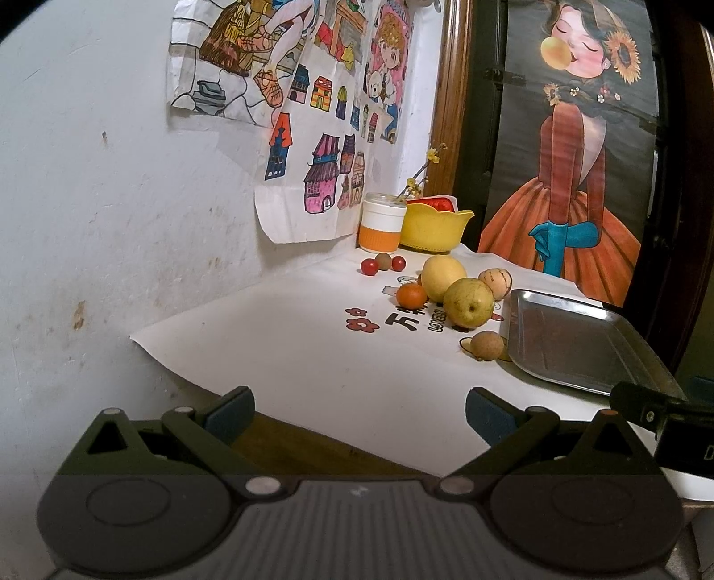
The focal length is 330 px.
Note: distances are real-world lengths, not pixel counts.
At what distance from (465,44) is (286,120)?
69.3cm

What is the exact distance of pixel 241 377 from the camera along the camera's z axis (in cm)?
20.1

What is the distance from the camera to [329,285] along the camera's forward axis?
401mm

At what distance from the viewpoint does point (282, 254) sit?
40.3cm

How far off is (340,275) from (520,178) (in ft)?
2.625

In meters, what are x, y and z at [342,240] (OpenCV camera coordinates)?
(-0.030, -0.121, 0.570)

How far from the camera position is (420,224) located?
64.3 centimetres

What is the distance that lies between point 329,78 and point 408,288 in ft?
0.971

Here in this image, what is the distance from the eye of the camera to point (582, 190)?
848mm

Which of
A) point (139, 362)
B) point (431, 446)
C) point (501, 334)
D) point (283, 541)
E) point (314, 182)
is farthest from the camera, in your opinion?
point (314, 182)

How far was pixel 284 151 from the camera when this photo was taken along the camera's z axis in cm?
34.3

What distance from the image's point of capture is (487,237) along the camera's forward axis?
100.5cm

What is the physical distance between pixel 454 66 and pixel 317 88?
0.572m

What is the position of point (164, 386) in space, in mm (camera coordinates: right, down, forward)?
(-176, 69, 255)

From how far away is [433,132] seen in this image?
0.758m

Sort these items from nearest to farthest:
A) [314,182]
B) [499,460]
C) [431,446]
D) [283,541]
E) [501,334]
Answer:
[283,541] → [499,460] → [431,446] → [501,334] → [314,182]

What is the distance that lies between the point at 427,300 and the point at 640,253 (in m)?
1.011

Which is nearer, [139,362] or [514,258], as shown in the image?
[139,362]

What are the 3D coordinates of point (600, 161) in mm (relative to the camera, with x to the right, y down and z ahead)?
(790, -487, 792)

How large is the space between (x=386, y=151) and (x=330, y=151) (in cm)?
30.7

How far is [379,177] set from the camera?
68.4cm

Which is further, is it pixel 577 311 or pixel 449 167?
pixel 449 167

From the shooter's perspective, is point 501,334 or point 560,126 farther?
point 560,126
